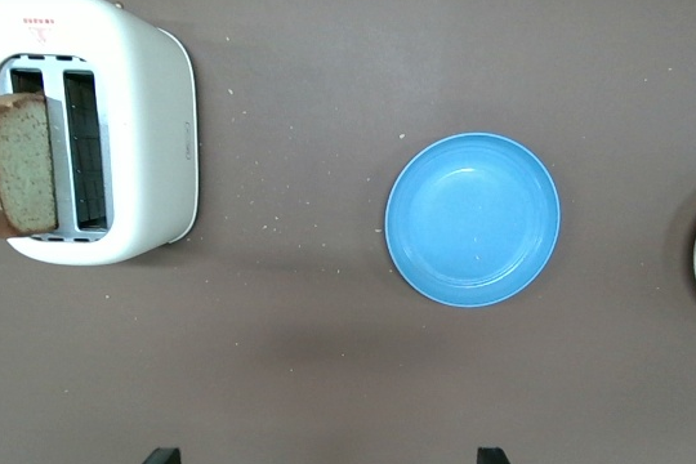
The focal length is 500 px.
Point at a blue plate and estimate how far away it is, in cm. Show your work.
Position in the image: (471, 224)
Opposite edges: (473, 133), (473, 306)
Size in the image = 306 - 133 = 173 px
Real size ~ 19.7 cm
Distance from the camera = focal length * real size / size in the image = 500 * 19.7 / 173 = 56.9 cm
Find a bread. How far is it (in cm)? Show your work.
Position in the image: (4, 129)
Opposite edges: (0, 96), (15, 235)
Size in the image = sqrt((15 - 0)**2 + (235 - 96)**2) = 140 px
Real size ~ 10.0 cm
Distance from the camera = focal length * real size / size in the image = 500 * 10.0 / 140 = 35.7 cm
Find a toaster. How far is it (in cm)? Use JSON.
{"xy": [114, 76], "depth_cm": 39.6}
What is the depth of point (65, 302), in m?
0.607
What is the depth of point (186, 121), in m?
0.515
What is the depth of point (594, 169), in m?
0.574
